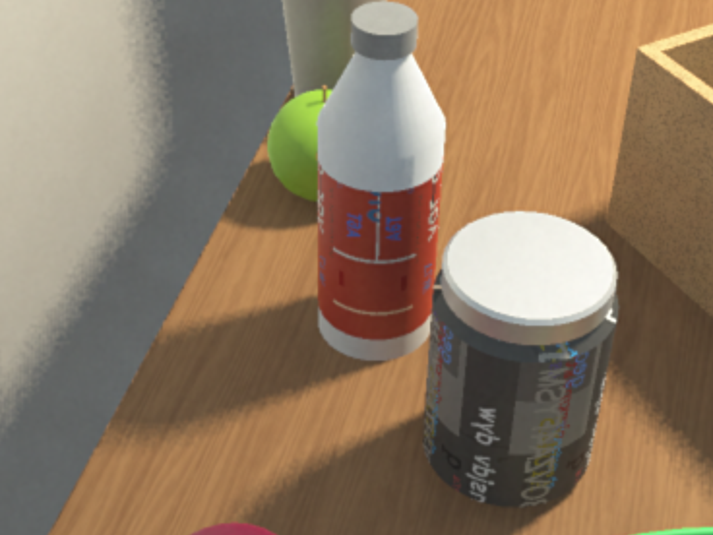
Is it the case that the cup at (328,4) is closer to the camera than the jar at (518,357)?
=> nope
Check: the surface at (452,223) nearer than 1.4 m to camera?
=> yep
camera to the surface at (324,24) distance pls
(in metres)
=> 0.788 m
Can you tell me whether the surface at (543,499) or the surface at (712,264) is closer to the camera?
=> the surface at (543,499)
Is the surface at (564,493) more distant from the camera than 1 m?
=> nope
I want to know how far the surface at (706,214) is from the camera. (in metres)
=> 0.696 m
How long would a straight line from the cup at (328,4) to the jar at (518,357) be, in metres?
=> 0.310 m
